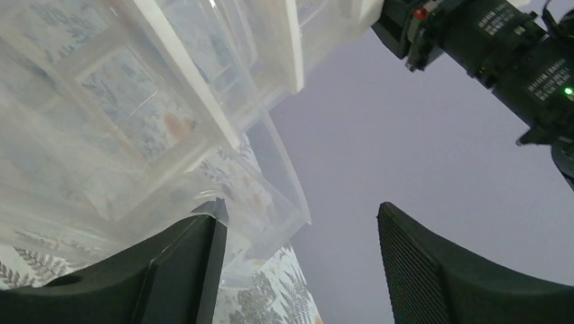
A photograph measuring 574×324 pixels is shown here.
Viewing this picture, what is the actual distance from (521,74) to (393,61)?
48.0 cm

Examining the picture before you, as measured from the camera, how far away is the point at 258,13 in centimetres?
18.3

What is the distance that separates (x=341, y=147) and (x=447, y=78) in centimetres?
23.4

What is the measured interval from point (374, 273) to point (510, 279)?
70.3 cm

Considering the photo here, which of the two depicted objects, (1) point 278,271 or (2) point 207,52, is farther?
(1) point 278,271

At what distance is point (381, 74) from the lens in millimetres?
736

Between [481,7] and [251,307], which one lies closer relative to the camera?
[481,7]

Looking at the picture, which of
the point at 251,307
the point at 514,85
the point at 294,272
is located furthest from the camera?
the point at 294,272

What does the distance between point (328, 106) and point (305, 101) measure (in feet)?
0.160

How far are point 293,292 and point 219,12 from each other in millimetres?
522

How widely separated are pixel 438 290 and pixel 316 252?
0.703 meters

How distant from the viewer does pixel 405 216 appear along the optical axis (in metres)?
0.121

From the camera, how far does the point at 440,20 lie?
0.921 ft

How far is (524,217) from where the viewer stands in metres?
0.666

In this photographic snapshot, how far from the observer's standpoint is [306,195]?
2.531ft

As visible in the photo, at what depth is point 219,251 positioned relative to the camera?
136 mm

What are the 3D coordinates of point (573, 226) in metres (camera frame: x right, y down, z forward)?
(0.494, 0.112, 0.644)

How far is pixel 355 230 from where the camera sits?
746 mm

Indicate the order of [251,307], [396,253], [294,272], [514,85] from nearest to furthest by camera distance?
1. [396,253]
2. [514,85]
3. [251,307]
4. [294,272]

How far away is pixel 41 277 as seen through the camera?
255mm

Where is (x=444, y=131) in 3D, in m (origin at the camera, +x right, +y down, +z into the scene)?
(0.291, -0.056, 0.704)

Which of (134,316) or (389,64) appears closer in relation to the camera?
(134,316)

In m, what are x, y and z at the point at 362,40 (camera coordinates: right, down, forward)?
(0.147, -0.237, 0.747)
